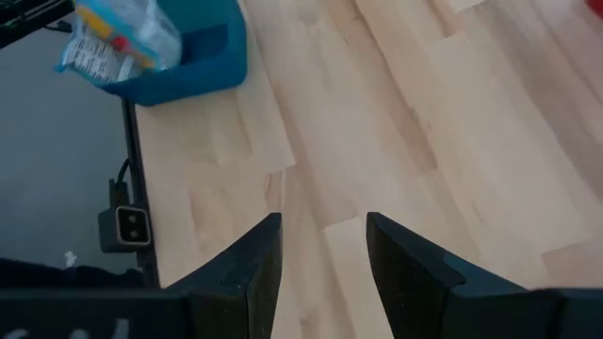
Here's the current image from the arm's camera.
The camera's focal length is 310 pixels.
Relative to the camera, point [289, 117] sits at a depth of 37.0 centimetres.
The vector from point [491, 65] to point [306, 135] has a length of 21.4 centimetres.
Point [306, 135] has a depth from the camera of 35.9 centimetres.
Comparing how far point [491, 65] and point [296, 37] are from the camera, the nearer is point [491, 65].
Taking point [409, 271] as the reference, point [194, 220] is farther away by 28.9 centimetres.
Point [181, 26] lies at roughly 44.0 centimetres from the camera.
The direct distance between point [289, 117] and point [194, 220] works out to 16.8 centimetres.
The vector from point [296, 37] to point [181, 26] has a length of 17.5 centimetres.
